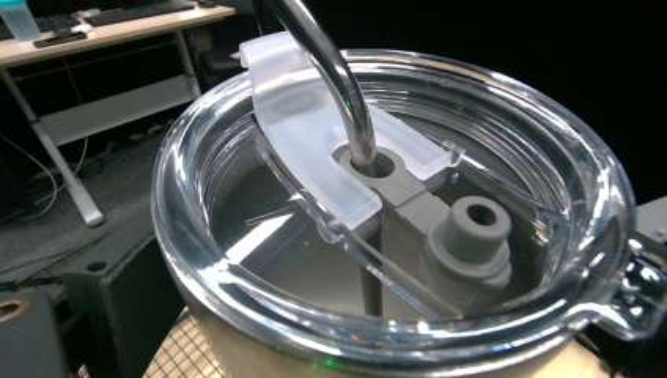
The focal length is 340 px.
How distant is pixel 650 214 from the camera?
349 mm

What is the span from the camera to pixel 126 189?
1731 mm

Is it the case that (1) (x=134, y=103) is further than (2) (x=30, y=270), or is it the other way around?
(1) (x=134, y=103)

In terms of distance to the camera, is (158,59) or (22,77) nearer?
(22,77)

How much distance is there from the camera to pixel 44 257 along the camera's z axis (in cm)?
134.8

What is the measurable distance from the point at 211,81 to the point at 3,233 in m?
1.33

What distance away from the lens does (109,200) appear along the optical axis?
1.66 metres

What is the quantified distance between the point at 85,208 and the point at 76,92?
58.2cm

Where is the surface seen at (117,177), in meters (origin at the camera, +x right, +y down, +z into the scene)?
(-1.164, -0.065, 1.824)

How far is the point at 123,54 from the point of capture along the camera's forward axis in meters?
1.75

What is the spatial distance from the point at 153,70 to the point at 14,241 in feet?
3.48

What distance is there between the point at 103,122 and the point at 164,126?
43.7 centimetres

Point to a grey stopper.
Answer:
[471,237]

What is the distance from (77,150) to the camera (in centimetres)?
183.4

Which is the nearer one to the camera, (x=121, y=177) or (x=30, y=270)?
(x=30, y=270)

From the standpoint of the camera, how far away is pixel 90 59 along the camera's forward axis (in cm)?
163.7

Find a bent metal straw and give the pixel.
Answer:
[334, 77]

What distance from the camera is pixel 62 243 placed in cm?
141.0

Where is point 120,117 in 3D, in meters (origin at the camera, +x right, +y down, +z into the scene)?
(-1.162, -0.392, 1.846)
